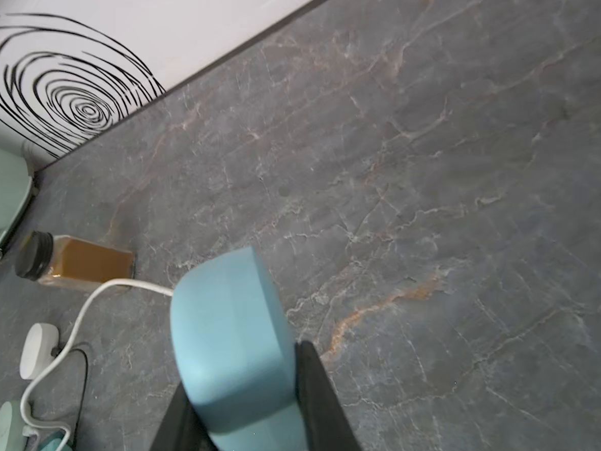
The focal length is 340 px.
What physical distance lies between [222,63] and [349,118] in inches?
8.89

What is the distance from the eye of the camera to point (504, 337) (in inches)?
8.90

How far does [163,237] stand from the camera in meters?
0.370

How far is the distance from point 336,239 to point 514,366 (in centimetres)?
13.6

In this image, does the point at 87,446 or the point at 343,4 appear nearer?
the point at 87,446

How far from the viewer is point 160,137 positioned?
470 millimetres

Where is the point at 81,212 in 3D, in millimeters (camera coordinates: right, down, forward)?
(-315, -17, 457)

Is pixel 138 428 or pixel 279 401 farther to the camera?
pixel 138 428

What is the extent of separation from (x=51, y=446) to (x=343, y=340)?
28.0cm

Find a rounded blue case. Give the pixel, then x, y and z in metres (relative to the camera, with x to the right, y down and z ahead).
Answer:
[234,354], at (-0.016, 0.028, 0.082)

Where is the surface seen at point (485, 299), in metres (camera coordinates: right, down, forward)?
(0.116, 0.043, 0.238)

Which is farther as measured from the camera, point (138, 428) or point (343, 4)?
point (343, 4)

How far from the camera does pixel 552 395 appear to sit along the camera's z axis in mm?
208

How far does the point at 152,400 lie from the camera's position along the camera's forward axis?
0.949 feet

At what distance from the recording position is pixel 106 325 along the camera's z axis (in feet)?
1.127

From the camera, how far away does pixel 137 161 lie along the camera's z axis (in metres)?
0.464

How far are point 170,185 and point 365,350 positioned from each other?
29.0 cm

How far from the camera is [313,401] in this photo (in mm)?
78
